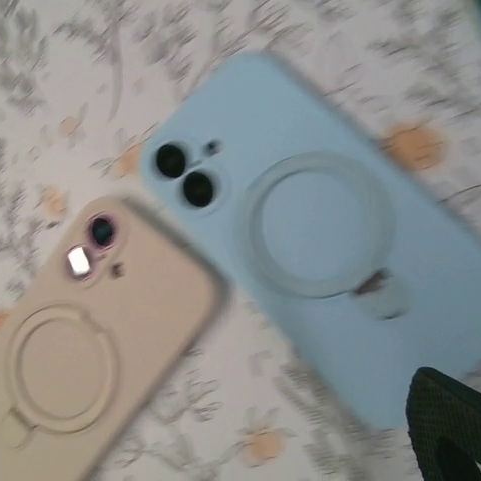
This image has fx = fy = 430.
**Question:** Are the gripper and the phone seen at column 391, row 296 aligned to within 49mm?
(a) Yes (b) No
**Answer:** (b) No

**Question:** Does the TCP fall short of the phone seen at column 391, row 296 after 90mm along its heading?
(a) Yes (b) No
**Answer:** (b) No

